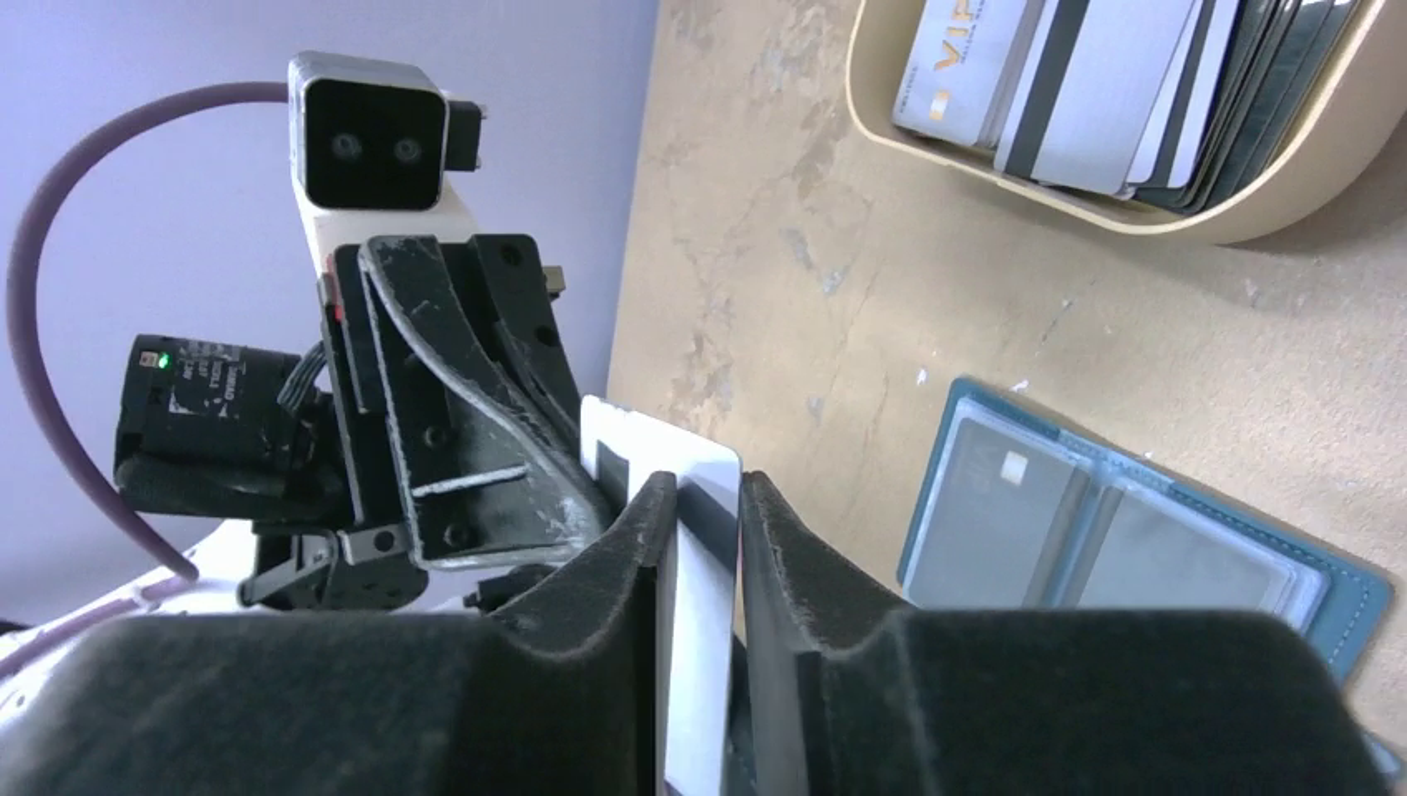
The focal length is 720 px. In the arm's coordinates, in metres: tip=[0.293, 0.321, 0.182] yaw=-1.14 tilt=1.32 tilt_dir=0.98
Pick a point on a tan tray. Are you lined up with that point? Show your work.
Tan tray: pixel (1356, 103)
Where the gripper would land if lowered straight down: (1190, 476)
Gap right in the image ≈ 0.060 m
Gap up in the image ≈ 0.086 m
Image right, in the arm's axes = (cos(yaw), sin(yaw)) = (cos(-1.14), sin(-1.14)) = (0.418, -0.909)
Image up, in the arm's axes = (-sin(yaw), cos(yaw)) = (0.909, 0.418)
Move = gap right × image right + gap up × image up = 0.060 × (0.418, -0.909) + 0.086 × (0.909, 0.418) = (0.103, -0.019) m
Target = tip + move = (0.293, 0.321) + (0.103, -0.019) = (0.396, 0.302) m
Distance to move = √(0.103² + (-0.019)²) = 0.105 m
Lined up (within 0.02 m)? 0.105 ≥ 0.02, so no
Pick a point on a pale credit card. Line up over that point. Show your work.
Pale credit card: pixel (969, 48)
Where the gripper would land if lowered straight down: (1190, 476)
Gap right in the image ≈ -0.052 m
Gap up in the image ≈ 0.159 m
Image right, in the arm's axes = (cos(yaw), sin(yaw)) = (cos(-1.14), sin(-1.14)) = (0.418, -0.909)
Image up, in the arm's axes = (-sin(yaw), cos(yaw)) = (0.909, 0.418)
Move = gap right × image right + gap up × image up = -0.052 × (0.418, -0.909) + 0.159 × (0.909, 0.418) = (0.123, 0.114) m
Target = tip + move = (0.293, 0.321) + (0.123, 0.114) = (0.416, 0.435) m
Distance to move = √(0.123² + 0.114²) = 0.168 m
Lined up before moving (within 0.02 m)? 0.168 ≥ 0.02, so no
